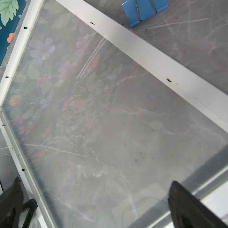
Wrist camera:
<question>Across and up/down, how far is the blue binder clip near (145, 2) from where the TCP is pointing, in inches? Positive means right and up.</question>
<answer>+2.6, +4.5</answer>
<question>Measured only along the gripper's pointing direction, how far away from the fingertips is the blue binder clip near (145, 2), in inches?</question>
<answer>6.2</answer>
